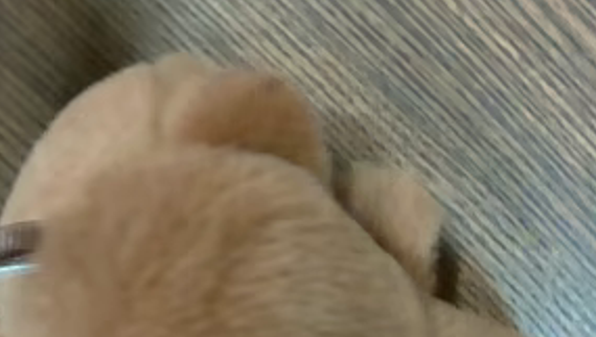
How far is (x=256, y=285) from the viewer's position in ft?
0.266

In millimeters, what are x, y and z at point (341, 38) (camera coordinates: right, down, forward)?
(9, -26, 143)

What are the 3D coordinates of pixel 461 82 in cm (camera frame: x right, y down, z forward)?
(3.3, -1.7, 14.4)

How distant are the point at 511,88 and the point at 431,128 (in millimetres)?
18

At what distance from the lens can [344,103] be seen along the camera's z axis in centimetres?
14.4

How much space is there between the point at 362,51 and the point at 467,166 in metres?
0.033

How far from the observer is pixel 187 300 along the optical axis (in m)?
0.080

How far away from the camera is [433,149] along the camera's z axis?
0.478 feet

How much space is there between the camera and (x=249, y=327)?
7.9 cm

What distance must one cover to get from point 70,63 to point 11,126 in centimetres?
1.9

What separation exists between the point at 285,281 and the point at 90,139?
0.139 feet

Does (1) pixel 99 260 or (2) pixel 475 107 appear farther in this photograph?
(2) pixel 475 107

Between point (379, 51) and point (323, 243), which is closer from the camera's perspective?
point (323, 243)

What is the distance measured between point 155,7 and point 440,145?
6.6 cm

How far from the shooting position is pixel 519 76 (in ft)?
0.475

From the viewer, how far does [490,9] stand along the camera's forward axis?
143mm

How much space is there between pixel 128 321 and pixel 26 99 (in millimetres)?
80

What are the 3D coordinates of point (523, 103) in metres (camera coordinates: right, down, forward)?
(0.046, -0.013, 0.145)

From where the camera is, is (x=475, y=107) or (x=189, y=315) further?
(x=475, y=107)

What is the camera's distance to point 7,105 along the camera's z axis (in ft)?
0.466

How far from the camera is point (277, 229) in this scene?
3.35 inches
